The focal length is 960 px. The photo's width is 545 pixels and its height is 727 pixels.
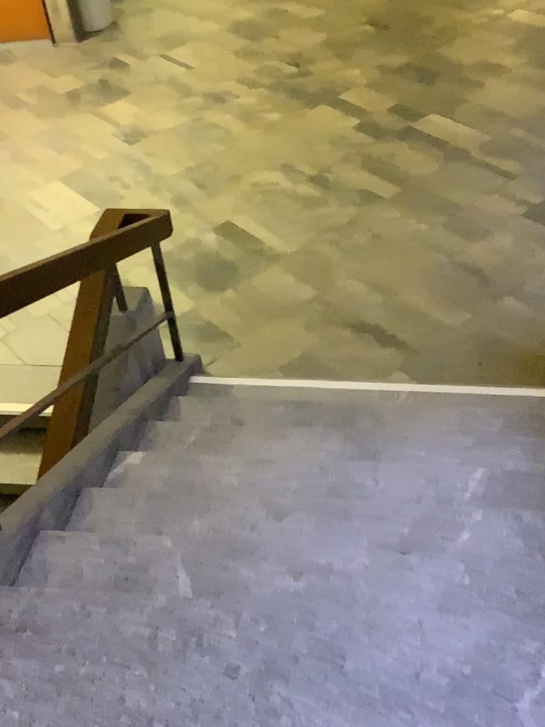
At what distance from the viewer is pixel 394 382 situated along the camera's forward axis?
469cm

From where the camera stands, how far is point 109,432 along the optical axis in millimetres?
3962

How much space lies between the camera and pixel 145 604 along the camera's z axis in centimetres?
279

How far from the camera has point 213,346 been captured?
4890 millimetres

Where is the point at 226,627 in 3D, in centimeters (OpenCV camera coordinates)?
(-12, 71, 266)

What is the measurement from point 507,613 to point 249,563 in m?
0.79

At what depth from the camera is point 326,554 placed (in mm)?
3054

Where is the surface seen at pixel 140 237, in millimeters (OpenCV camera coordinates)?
(-522, -500, 3806)

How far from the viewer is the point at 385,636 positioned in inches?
102

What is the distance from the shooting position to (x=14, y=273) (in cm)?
306

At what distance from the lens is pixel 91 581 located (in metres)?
2.91

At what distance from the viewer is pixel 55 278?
3.18 metres

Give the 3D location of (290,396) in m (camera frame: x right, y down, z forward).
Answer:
(0.08, 0.15, 4.50)
